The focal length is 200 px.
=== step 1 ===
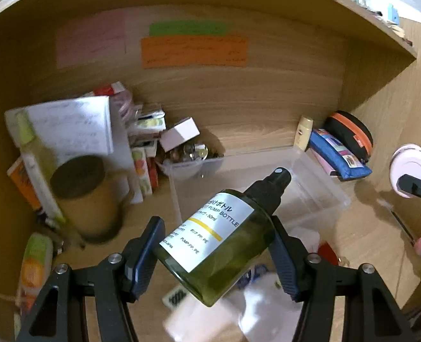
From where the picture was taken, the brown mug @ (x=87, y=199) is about 20.9 cm away.
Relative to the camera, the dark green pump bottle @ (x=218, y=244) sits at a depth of 8.6 cm.
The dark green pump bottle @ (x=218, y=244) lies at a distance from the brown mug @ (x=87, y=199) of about 19.9 cm.
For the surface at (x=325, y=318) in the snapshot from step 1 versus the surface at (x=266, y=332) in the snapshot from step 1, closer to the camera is the surface at (x=325, y=318) in the snapshot from step 1.
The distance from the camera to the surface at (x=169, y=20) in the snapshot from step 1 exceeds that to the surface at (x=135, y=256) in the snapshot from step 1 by 17.6 cm.
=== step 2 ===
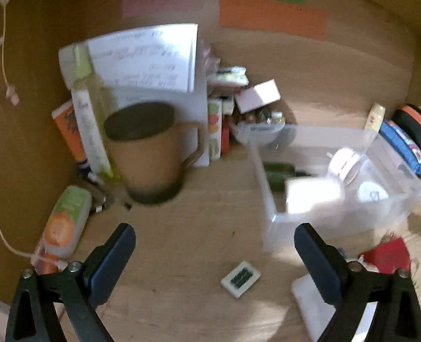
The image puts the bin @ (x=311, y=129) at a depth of 26.7 cm.
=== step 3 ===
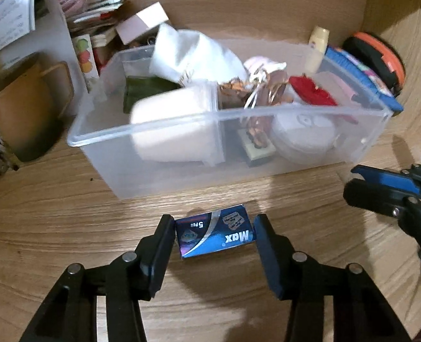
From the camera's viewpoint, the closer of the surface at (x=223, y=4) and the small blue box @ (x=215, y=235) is the small blue box @ (x=215, y=235).
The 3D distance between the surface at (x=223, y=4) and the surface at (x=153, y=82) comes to 21.7 cm.
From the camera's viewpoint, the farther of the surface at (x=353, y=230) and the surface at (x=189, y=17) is the surface at (x=189, y=17).
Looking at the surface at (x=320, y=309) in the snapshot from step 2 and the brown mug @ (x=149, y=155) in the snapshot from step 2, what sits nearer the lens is the surface at (x=320, y=309) in the snapshot from step 2.
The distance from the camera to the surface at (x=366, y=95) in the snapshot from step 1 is 38.9 cm.
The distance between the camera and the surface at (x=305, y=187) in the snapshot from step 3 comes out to 16.2 cm.
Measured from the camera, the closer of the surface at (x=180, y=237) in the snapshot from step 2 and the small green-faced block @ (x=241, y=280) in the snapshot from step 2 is the small green-faced block @ (x=241, y=280) in the snapshot from step 2.
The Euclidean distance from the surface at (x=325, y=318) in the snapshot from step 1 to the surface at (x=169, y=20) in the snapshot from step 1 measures 38.2 cm.
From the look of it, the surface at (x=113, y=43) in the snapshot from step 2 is 16.6 cm from the camera.
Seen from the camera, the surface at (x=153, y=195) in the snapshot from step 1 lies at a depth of 36.1 cm.
